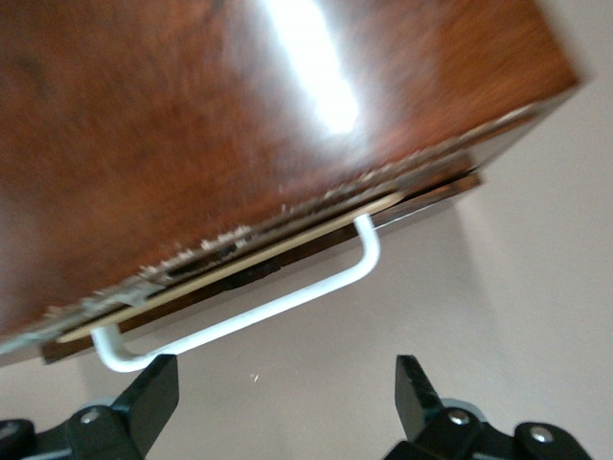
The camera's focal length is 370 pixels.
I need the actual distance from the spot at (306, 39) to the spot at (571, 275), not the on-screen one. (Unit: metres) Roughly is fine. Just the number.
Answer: 0.31
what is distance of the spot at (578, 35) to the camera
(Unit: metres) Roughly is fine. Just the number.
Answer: 0.35
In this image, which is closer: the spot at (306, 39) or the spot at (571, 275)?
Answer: spot at (306, 39)
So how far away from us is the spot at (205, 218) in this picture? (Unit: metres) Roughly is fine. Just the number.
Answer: 0.15
